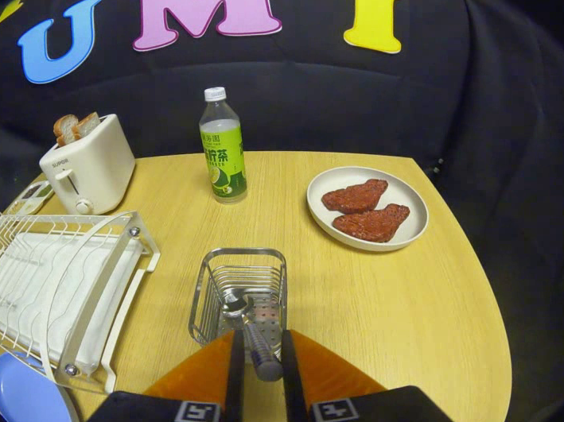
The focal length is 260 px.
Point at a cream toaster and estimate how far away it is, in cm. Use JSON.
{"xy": [90, 166], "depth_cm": 35.1}
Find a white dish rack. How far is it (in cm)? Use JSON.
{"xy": [50, 286], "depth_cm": 29.2}
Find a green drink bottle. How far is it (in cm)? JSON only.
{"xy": [223, 151], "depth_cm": 35.5}
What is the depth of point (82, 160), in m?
0.333
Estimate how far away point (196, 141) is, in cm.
62.5
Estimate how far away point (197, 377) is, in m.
0.092
